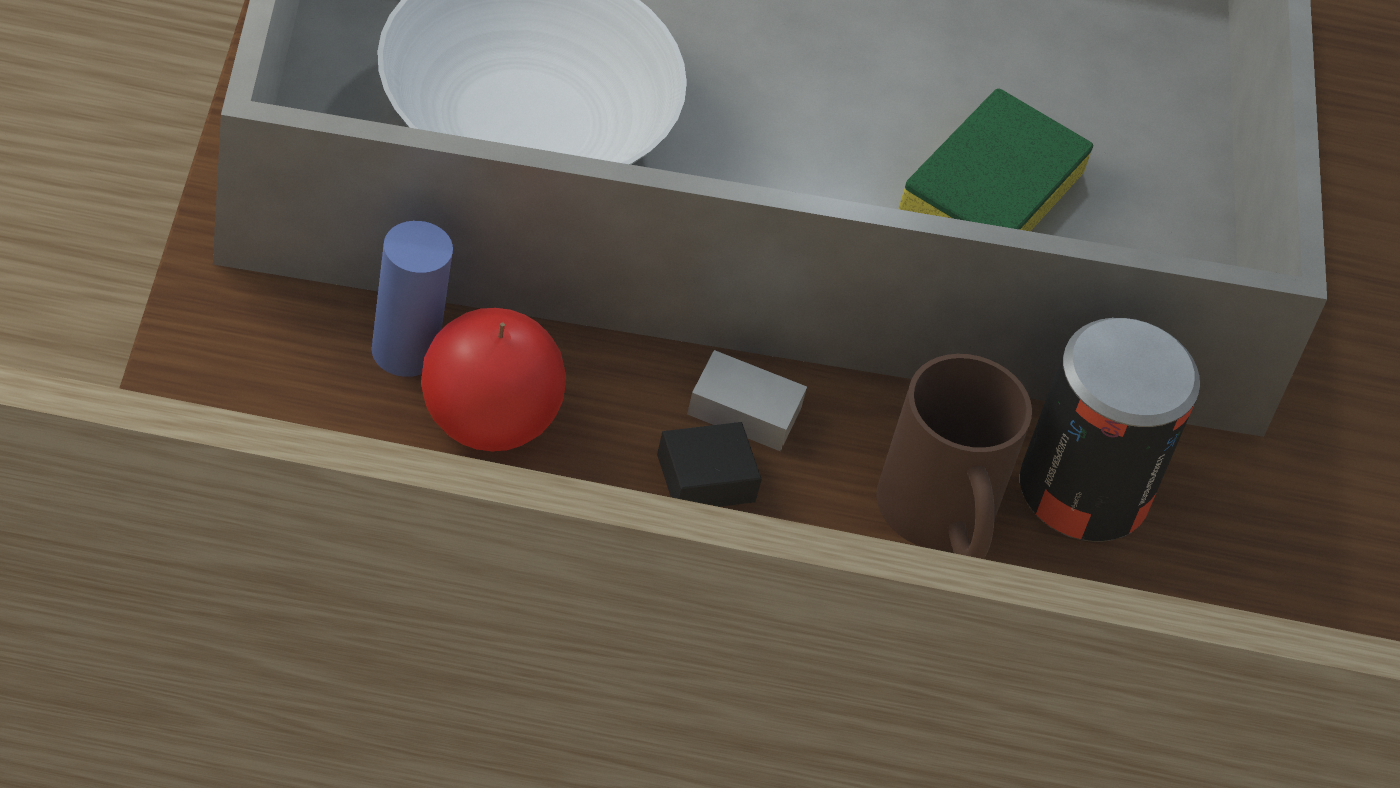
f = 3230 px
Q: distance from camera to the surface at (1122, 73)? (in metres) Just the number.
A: 2.0
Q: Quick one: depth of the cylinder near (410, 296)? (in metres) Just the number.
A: 1.7
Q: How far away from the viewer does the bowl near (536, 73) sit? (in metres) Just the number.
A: 1.9
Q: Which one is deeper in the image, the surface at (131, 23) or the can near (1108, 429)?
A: surface at (131, 23)
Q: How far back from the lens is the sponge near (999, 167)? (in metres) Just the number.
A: 1.9
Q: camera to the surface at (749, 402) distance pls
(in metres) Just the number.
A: 1.8
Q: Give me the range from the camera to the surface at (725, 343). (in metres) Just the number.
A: 1.8
